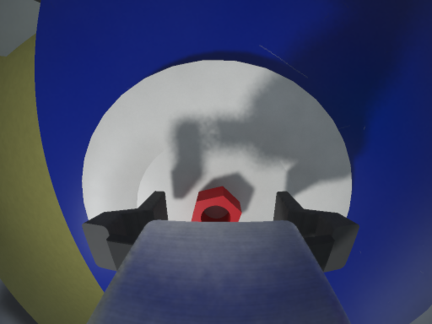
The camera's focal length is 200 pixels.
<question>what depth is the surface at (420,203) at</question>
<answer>0.154 m.</answer>
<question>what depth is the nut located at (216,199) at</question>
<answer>0.128 m.</answer>
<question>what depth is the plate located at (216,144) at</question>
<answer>0.136 m.</answer>
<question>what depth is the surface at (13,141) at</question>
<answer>0.896 m.</answer>
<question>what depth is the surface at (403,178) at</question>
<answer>0.145 m.</answer>
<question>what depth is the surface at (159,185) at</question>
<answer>0.145 m.</answer>
